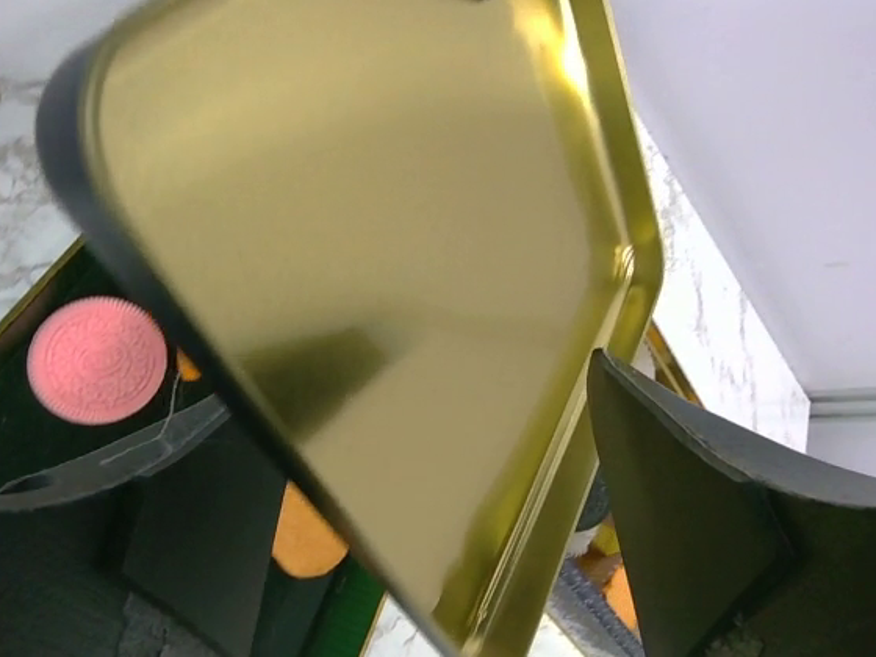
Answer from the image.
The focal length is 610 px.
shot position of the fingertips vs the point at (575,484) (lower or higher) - Higher
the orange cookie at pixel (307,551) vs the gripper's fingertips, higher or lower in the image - Lower
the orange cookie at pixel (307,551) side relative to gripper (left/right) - Left
